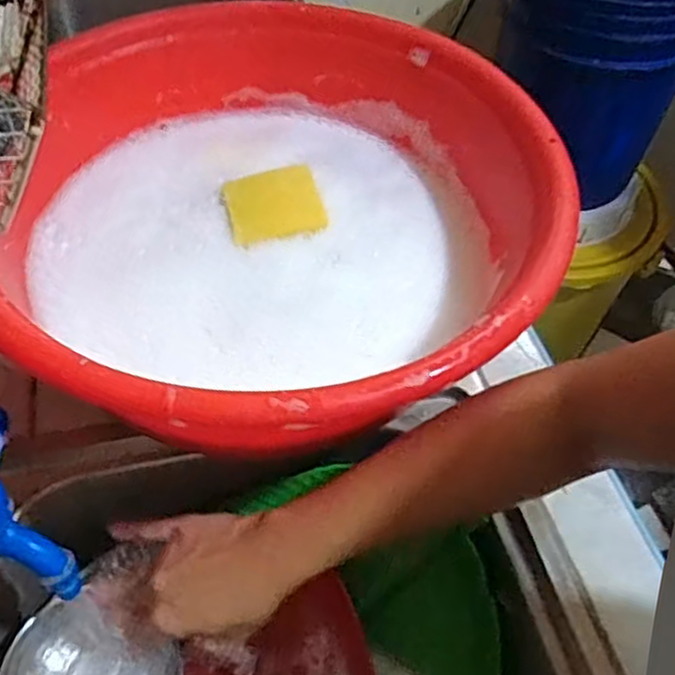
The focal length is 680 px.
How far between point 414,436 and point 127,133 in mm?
411

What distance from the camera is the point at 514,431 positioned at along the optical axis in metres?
0.411

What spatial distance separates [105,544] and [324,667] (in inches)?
7.19

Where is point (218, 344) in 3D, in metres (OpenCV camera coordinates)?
(-0.085, 0.005, 0.486)

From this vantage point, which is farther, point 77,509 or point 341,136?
point 341,136

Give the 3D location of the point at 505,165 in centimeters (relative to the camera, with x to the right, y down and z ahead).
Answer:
(12.8, -13.1, 52.6)

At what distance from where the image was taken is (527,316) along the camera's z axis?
39.7 cm

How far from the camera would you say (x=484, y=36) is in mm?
1013

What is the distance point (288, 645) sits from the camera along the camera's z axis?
516 millimetres

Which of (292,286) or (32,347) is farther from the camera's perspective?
(292,286)

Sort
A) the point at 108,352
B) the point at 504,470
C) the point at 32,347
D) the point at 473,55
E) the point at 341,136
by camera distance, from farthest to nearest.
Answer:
the point at 341,136
the point at 473,55
the point at 108,352
the point at 504,470
the point at 32,347

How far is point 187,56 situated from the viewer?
61.9 centimetres

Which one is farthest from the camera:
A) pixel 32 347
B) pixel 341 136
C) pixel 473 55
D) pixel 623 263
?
pixel 623 263

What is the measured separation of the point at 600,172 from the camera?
119.5 centimetres

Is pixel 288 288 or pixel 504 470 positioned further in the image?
pixel 288 288

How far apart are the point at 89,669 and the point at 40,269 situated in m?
0.290

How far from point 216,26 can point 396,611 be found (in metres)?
0.523

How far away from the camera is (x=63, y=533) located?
48.1cm

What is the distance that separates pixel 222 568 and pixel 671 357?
11.54 inches

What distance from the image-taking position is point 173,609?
1.396 ft

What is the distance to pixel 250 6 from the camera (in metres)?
0.604

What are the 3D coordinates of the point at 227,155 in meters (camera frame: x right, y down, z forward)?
(-0.101, -0.167, 0.616)
